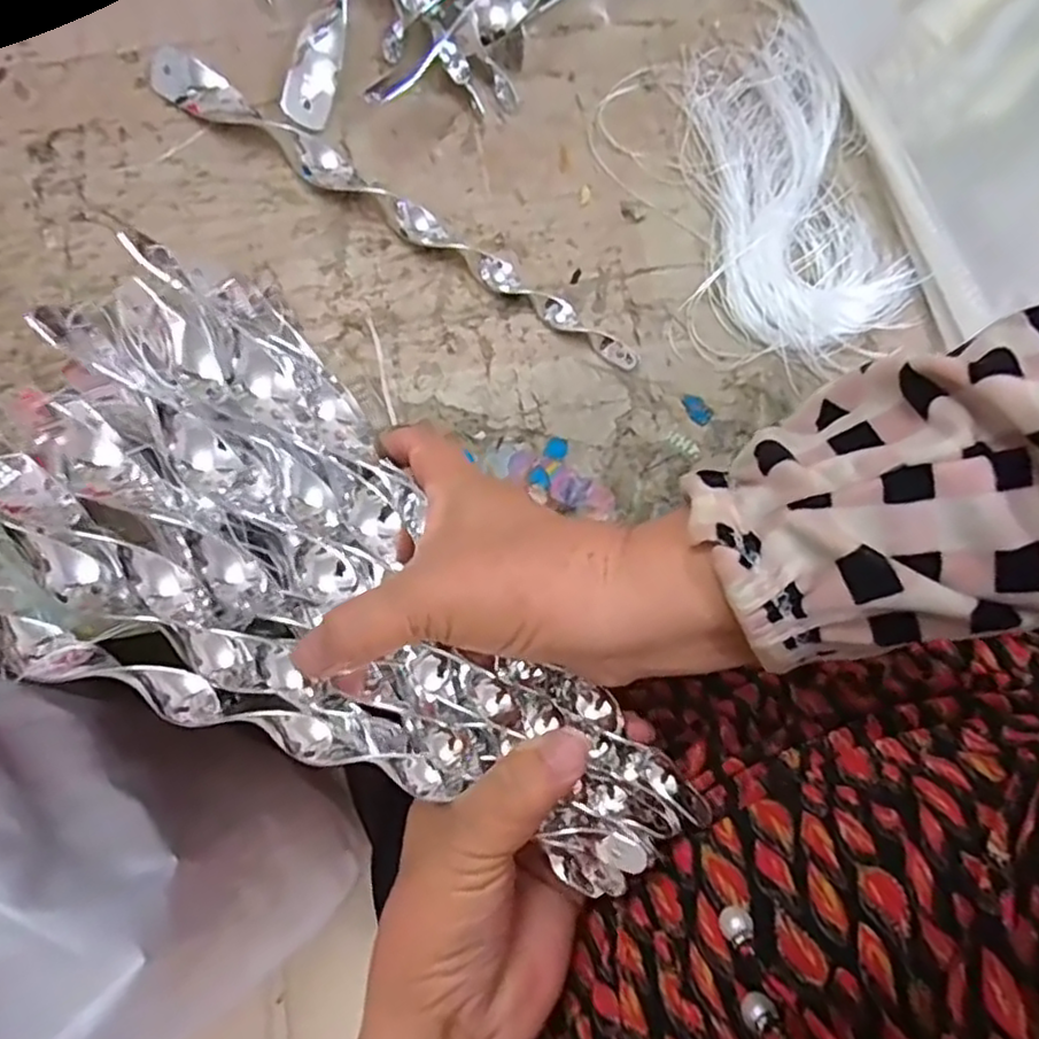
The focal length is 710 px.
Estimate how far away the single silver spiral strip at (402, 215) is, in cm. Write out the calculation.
Edges: (150, 58), (637, 357)
Actual size ≈ 28.7 cm
Size in the image = √((637 - 150)² + (357 - 58)²) = 571 px
Depth = focal length · actual size / size in the image = 710 · 28.7 / 571 = 35.7 cm
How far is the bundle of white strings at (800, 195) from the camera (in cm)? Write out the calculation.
Edges: (713, 46), (834, 360)
Actual size ≈ 16.9 cm
Size in the image = √((834 - 713)² + (360 - 46)²) = 337 px
Depth = focal length · actual size / size in the image = 710 · 16.9 / 337 = 35.6 cm
